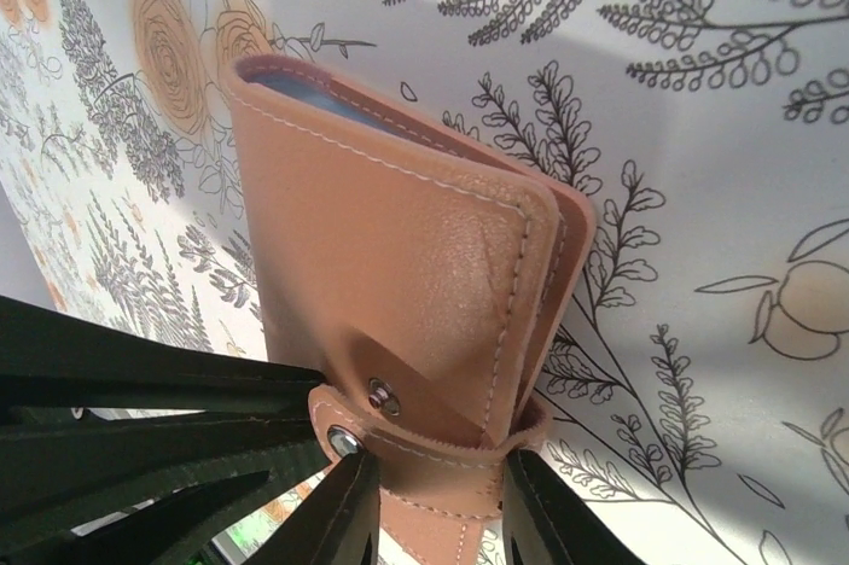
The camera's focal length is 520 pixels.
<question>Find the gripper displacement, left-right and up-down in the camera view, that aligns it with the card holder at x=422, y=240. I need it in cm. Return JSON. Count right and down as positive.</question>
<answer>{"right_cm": -0.4, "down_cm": -4.6}</answer>
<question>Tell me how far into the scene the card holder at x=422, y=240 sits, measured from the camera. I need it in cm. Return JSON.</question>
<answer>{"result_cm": 7.5}</answer>
